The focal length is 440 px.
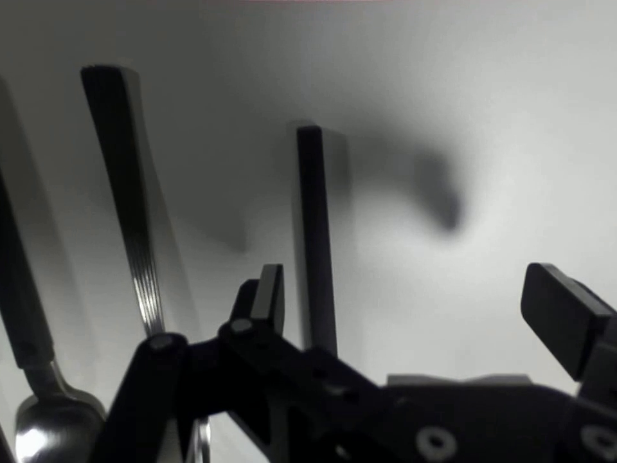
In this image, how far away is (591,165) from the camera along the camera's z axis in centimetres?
18.1

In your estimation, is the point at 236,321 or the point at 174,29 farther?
the point at 174,29

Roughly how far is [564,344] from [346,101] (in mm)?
107

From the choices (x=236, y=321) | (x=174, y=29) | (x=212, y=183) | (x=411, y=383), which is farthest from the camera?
(x=212, y=183)

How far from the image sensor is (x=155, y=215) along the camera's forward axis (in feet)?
0.554

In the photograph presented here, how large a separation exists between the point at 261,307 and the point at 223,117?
0.072m

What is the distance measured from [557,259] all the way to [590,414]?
14.2 cm

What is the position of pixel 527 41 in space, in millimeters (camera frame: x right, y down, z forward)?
(79, -69, 158)

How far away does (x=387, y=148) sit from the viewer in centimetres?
16.8

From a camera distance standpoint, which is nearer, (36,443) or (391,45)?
(391,45)

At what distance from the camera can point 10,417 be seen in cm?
19.9

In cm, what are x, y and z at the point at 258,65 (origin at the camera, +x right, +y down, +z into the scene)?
(-1.7, -5.7, 15.2)

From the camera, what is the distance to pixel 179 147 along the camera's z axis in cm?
16.0

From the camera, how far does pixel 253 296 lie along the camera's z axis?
5.32 inches

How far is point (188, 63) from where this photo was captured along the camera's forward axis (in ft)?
0.489

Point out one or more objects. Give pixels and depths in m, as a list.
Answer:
- spoon (59, 425): 0.191 m
- ribbed handle (125, 173): 0.159 m

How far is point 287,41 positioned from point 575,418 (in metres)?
0.133

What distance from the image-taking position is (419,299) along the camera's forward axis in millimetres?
198
